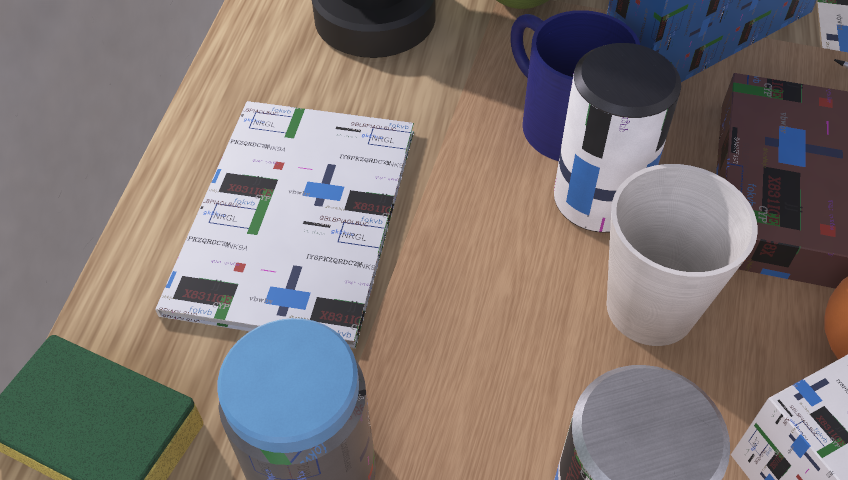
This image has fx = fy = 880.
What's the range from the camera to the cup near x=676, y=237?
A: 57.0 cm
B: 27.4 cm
A
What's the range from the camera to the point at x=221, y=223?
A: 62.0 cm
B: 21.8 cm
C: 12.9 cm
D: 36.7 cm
A
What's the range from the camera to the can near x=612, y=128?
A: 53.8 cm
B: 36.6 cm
A
